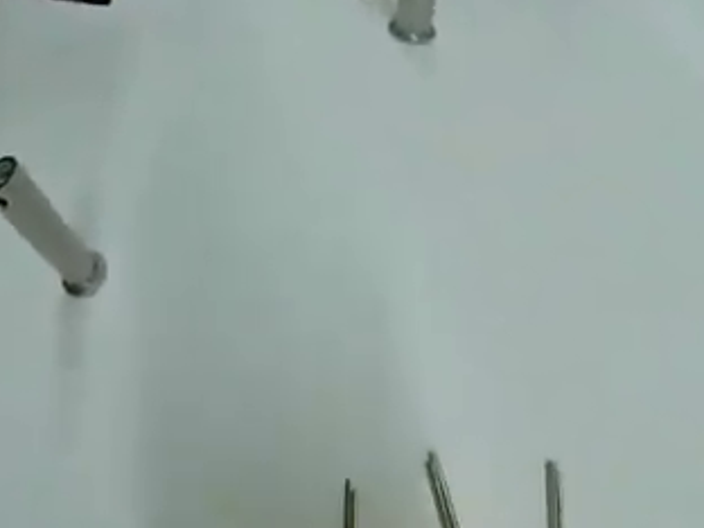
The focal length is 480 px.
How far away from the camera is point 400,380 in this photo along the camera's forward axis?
0.478 ft

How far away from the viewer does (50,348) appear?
145 mm

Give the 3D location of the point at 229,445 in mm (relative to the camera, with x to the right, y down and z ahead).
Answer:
(-37, 54, 133)

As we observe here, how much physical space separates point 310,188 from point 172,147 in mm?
65

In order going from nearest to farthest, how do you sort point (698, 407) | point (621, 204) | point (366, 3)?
1. point (698, 407)
2. point (621, 204)
3. point (366, 3)

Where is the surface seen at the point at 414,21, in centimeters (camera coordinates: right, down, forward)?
(3.3, -13.0, 22.9)

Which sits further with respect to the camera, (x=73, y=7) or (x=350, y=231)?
(x=73, y=7)

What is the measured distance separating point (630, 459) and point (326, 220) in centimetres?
13.9

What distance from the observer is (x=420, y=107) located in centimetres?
20.8

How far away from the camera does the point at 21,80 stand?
22.8 centimetres

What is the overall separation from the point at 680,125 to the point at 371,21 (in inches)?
7.41

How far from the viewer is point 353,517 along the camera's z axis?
0.12m

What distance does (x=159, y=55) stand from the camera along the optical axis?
0.752 ft

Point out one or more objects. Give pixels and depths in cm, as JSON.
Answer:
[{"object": "spare cotter pins", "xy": [447, 511], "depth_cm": 12.5}]

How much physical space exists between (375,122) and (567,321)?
0.11 metres

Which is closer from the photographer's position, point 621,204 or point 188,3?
point 621,204

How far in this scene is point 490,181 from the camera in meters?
0.19

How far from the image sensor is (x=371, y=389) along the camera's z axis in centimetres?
14.4
